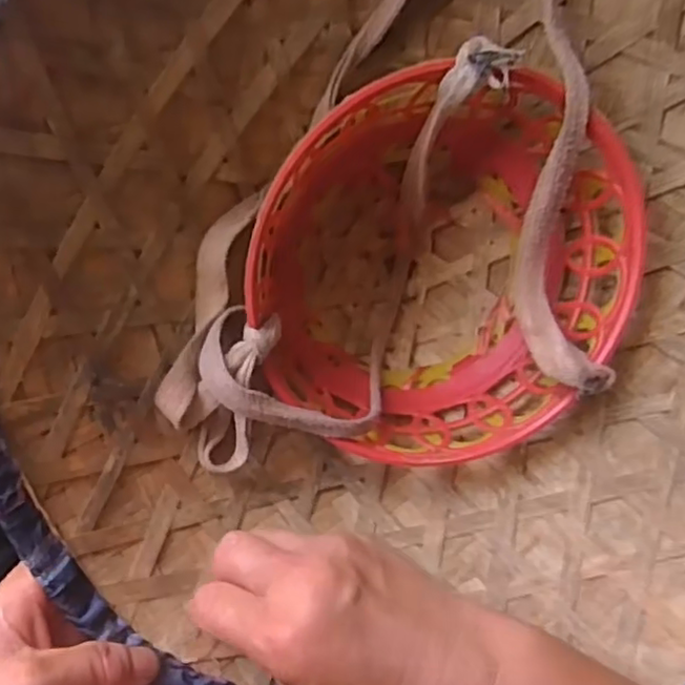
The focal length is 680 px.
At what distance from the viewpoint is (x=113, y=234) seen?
0.300m

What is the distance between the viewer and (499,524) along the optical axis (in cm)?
36.1

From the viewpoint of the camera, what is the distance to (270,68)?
0.327 meters

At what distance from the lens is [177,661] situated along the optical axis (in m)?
0.284

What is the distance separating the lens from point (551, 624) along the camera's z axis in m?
0.332

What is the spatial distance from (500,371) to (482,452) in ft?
0.192

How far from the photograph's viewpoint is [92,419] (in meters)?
0.298

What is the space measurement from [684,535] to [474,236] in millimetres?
189

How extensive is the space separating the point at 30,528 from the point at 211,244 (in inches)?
6.22

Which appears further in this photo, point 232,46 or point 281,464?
point 281,464

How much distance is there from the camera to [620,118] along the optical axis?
0.363 metres

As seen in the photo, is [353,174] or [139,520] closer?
[139,520]

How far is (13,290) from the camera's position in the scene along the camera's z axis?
269 millimetres

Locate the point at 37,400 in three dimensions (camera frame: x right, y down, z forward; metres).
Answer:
(-0.134, 0.026, 0.279)

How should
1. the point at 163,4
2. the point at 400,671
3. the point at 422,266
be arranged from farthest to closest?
the point at 422,266
the point at 163,4
the point at 400,671

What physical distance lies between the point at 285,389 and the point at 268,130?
0.123 meters

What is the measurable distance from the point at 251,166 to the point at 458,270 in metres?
0.145

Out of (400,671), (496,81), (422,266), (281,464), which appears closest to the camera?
(400,671)

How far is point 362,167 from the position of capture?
0.382 m

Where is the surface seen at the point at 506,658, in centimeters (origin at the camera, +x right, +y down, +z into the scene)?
(6.0, 12.0, 25.6)

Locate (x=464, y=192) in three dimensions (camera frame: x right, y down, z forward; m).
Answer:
(0.061, -0.077, 0.409)

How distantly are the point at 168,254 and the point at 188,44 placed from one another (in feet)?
0.285

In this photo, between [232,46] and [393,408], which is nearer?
[232,46]
